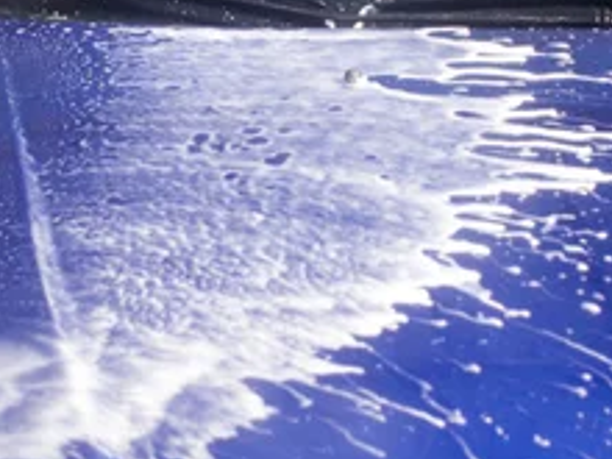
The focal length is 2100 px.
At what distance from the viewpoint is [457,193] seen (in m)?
2.24

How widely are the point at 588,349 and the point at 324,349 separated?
241mm

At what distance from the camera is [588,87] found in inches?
101

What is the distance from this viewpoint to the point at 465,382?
1888mm

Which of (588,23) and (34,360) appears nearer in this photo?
(34,360)

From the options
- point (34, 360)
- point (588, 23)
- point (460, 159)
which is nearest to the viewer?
point (34, 360)

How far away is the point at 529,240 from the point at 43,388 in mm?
533

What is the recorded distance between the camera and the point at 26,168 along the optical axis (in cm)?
233

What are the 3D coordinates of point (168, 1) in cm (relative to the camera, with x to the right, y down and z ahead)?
(-19, -32, 289)

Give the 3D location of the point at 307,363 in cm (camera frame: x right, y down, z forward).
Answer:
(0, 12, 192)

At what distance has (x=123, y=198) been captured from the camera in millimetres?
2229

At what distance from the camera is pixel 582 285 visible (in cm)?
205

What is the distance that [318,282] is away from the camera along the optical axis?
2061 millimetres

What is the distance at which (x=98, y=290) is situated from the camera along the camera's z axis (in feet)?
6.70

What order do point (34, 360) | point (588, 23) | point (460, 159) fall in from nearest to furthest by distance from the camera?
point (34, 360) → point (460, 159) → point (588, 23)

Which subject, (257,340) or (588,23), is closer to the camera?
(257,340)

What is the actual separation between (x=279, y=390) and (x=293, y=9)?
1.07 m

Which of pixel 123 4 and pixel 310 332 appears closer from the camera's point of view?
pixel 310 332

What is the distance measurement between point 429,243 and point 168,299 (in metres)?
0.28

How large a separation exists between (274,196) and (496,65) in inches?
20.6

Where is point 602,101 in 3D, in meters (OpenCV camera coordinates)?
(0.35, -0.15, 2.52)

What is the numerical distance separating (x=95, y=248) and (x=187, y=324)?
7.4 inches

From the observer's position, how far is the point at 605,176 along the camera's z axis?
7.50 feet
